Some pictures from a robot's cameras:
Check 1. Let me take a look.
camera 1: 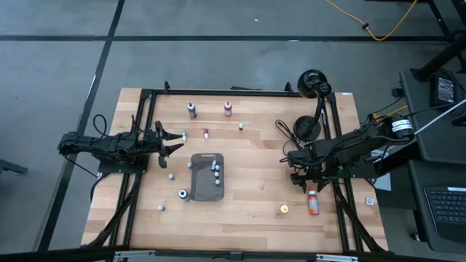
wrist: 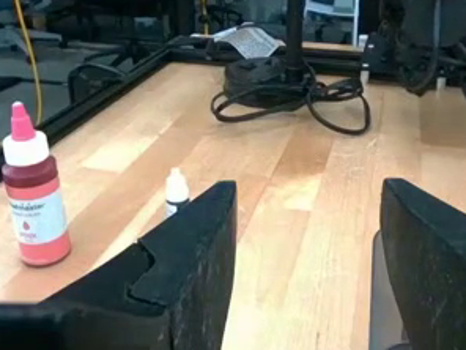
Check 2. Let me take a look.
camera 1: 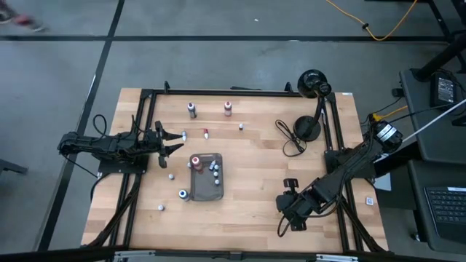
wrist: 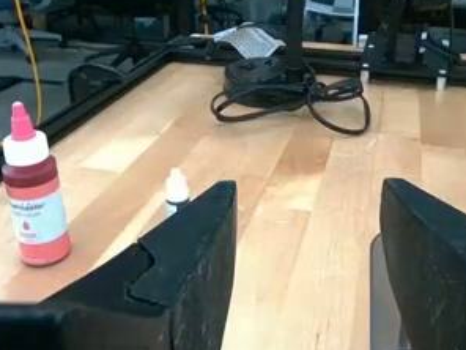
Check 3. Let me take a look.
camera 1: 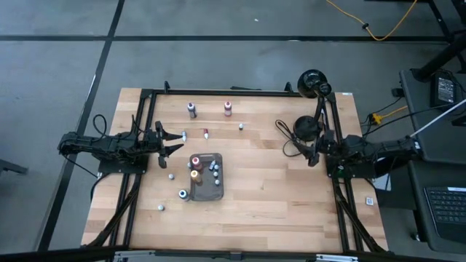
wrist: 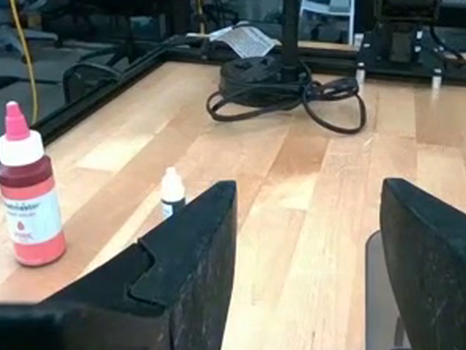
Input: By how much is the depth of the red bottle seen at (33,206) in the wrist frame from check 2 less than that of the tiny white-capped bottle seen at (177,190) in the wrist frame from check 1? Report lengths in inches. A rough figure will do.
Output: 2 inches
